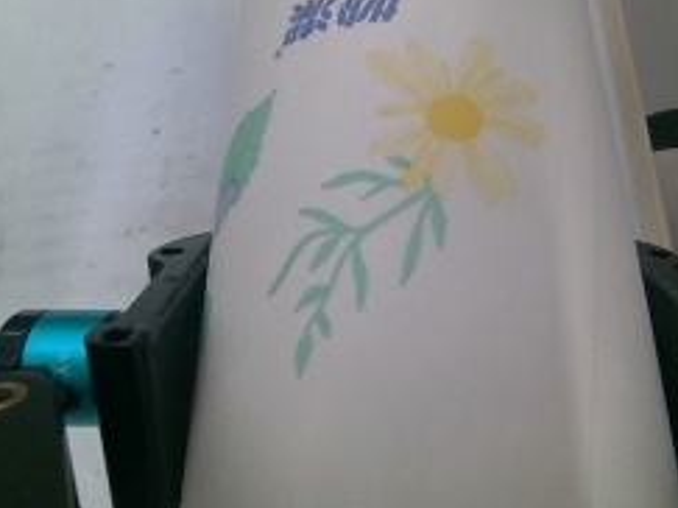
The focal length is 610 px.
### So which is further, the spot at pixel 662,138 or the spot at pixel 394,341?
the spot at pixel 662,138

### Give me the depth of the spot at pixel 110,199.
25.9 centimetres

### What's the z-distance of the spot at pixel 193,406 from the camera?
8.2 centimetres

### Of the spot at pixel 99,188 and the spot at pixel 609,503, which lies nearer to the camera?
the spot at pixel 609,503

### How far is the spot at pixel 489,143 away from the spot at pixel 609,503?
4.4 centimetres

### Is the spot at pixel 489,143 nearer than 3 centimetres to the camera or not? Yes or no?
no

